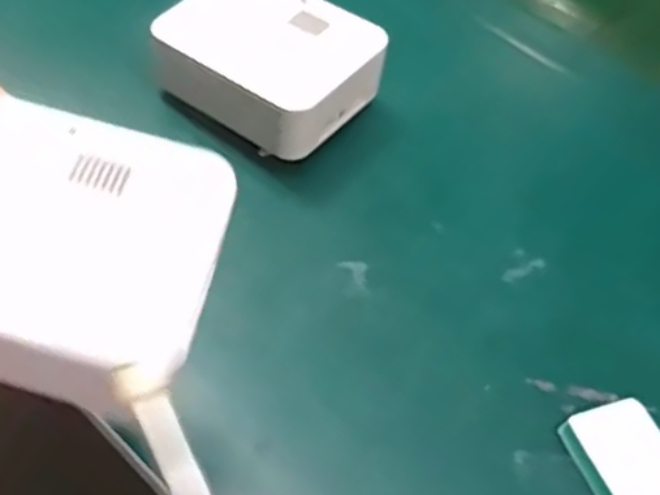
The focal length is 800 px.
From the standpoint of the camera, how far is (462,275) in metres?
0.489

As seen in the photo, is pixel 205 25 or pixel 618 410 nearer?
pixel 618 410

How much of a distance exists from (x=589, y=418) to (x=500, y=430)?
0.141ft

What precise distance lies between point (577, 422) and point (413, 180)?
178 mm

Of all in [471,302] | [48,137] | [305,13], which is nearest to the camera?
[48,137]

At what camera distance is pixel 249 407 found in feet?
1.377

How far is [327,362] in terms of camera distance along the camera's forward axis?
1.442ft

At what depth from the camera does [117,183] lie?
29.2 centimetres

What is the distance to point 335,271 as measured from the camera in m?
0.476

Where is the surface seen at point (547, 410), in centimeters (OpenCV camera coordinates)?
(11.1, 8.6, 44.3)

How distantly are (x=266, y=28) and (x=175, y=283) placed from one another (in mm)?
285

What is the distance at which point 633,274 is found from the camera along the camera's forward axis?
1.658ft

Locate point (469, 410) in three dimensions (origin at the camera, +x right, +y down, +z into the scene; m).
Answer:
(0.070, 0.086, 0.434)

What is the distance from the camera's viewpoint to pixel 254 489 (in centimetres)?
39.8

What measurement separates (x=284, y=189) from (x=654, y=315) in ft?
0.730

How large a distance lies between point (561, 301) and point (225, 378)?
199 mm

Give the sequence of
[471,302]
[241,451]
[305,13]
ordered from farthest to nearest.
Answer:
1. [305,13]
2. [471,302]
3. [241,451]

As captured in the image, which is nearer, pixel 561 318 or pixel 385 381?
pixel 385 381

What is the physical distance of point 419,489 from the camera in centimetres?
40.4

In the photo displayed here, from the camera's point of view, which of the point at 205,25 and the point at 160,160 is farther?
the point at 205,25

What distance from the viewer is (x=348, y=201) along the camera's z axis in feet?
1.675

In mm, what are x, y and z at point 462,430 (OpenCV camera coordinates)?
(66, 95, 426)

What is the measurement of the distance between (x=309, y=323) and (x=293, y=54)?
0.169m
